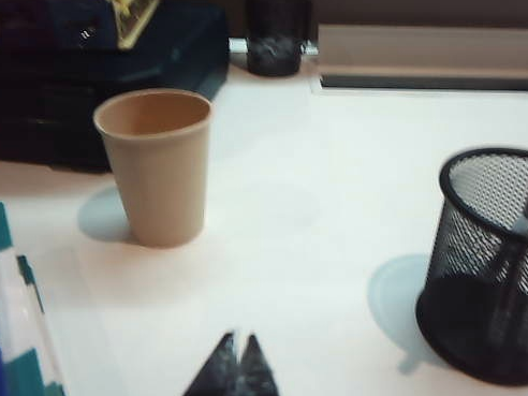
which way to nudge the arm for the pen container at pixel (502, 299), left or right right
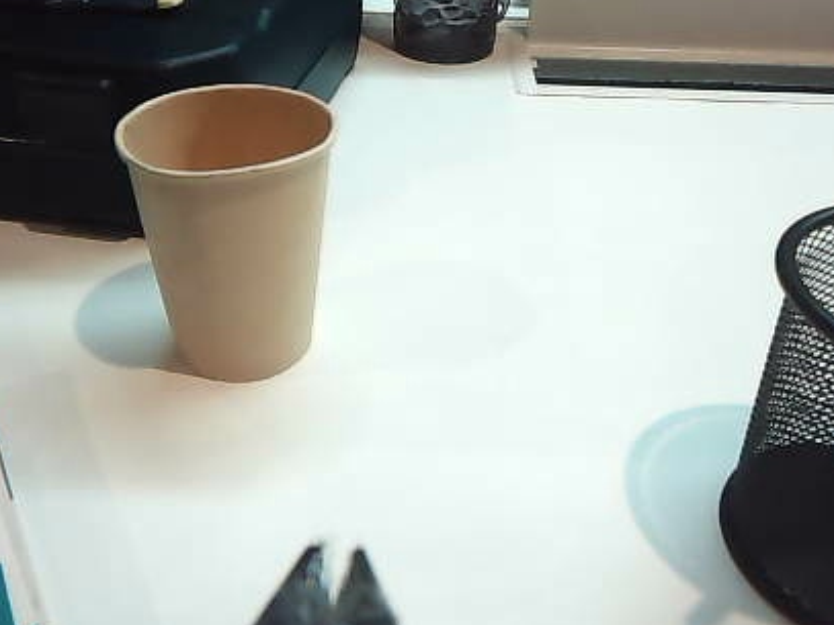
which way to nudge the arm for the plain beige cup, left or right left
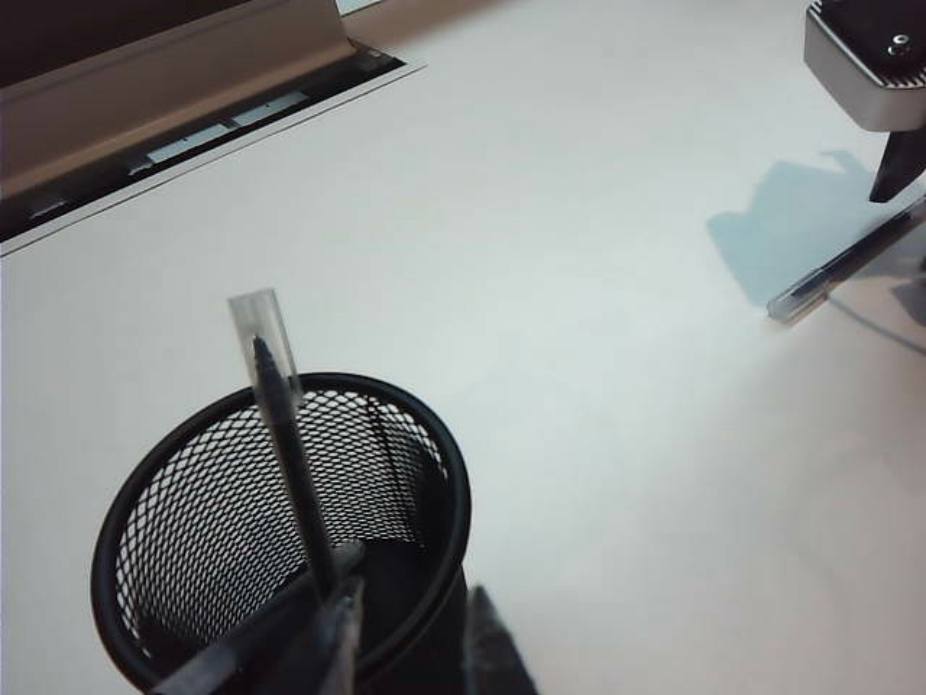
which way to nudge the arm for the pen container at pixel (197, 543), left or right left
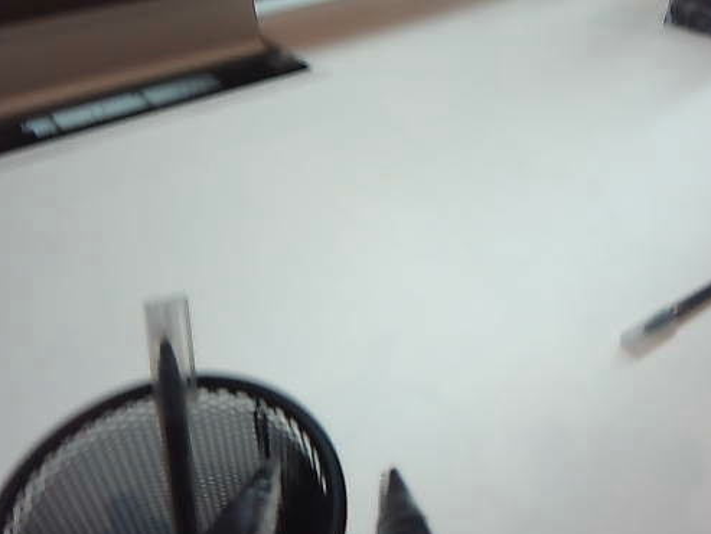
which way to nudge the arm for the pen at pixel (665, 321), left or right right
